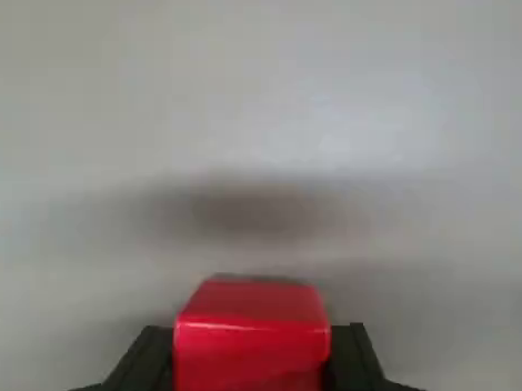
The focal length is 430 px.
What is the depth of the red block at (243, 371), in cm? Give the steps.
Actual size: about 4.3 cm
Edge pixels: (173, 367), (320, 377)
Size in the image = sqrt((320 - 173)^2 + (377 - 367)^2) = 147 px
Depth = focal length * actual size / size in the image = 430 * 4.3 / 147 = 12.6 cm
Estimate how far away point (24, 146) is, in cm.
19.2
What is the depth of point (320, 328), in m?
0.123
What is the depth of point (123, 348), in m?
0.198
